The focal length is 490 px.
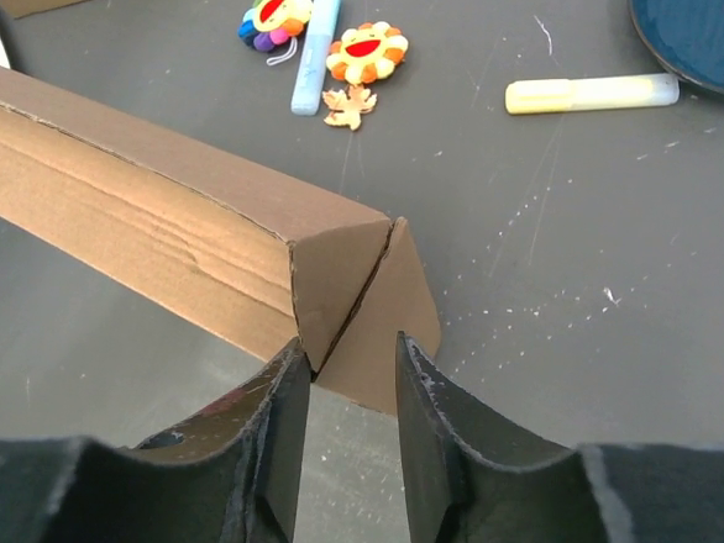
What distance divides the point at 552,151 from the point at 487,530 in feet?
1.145

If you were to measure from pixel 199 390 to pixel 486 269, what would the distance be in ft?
0.746

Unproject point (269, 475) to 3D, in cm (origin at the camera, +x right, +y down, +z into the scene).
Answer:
(-1.5, 3.4, 8.0)

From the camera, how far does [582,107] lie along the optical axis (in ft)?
1.165

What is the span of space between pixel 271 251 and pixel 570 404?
23.1cm

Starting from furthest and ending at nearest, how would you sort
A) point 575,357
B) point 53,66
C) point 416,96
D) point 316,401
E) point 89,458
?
point 53,66
point 416,96
point 316,401
point 575,357
point 89,458

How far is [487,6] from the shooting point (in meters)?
0.409

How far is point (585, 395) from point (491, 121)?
0.212 metres

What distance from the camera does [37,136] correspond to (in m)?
0.209

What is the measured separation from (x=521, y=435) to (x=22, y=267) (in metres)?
0.479

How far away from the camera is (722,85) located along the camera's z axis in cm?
31.9

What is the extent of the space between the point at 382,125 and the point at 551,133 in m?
0.131

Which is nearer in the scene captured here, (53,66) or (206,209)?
(206,209)

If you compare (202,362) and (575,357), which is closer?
(575,357)

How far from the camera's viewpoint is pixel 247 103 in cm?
43.0

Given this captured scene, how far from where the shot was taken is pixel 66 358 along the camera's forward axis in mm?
389

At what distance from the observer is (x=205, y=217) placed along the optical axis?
0.176 metres

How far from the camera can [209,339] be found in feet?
1.211

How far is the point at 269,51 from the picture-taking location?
0.441m

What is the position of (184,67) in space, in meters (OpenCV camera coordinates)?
(-0.167, -0.193, 0.459)

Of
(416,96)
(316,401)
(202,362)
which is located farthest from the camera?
(416,96)

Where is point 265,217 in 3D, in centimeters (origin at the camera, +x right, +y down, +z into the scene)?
(-3.0, -1.6, 14.8)

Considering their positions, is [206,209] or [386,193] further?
[386,193]
